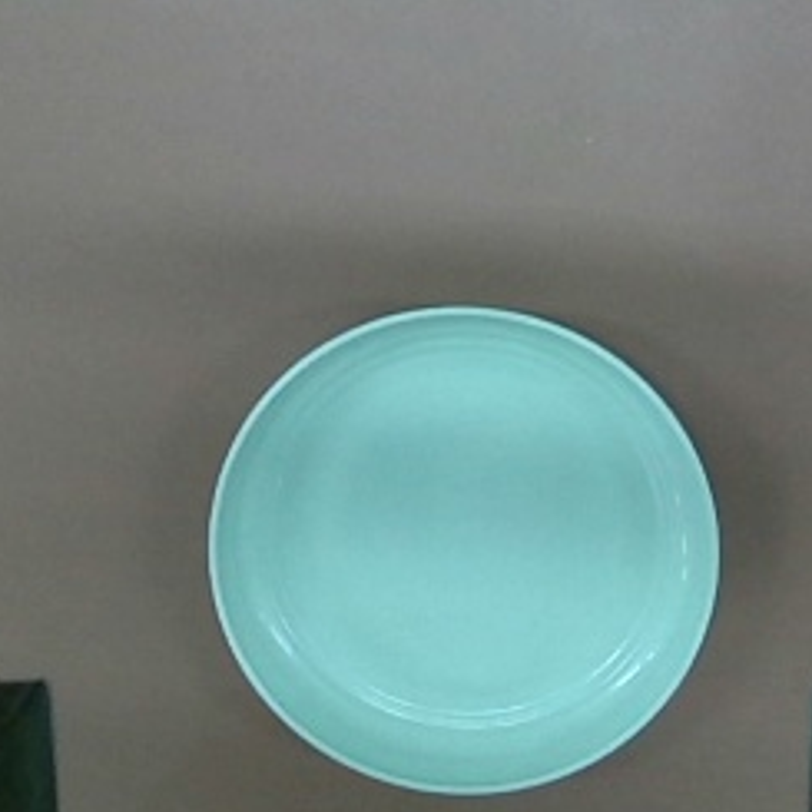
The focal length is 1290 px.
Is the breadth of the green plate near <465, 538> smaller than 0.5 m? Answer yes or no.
yes

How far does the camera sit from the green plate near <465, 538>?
20.4 in

